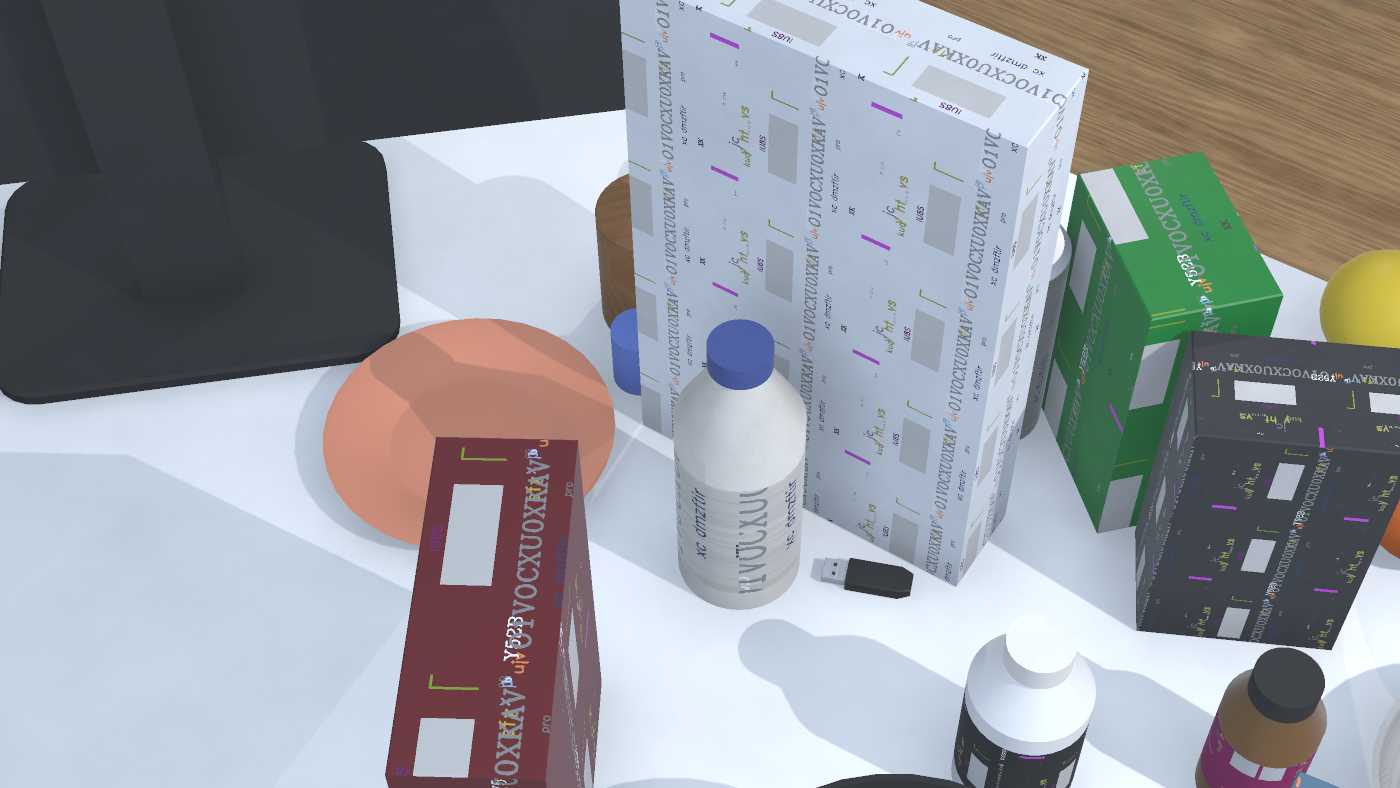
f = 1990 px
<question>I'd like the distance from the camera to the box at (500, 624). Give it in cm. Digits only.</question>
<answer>75.4</answer>
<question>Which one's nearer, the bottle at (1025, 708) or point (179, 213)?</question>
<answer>bottle at (1025, 708)</answer>
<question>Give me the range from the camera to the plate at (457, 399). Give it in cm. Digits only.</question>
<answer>106.6</answer>
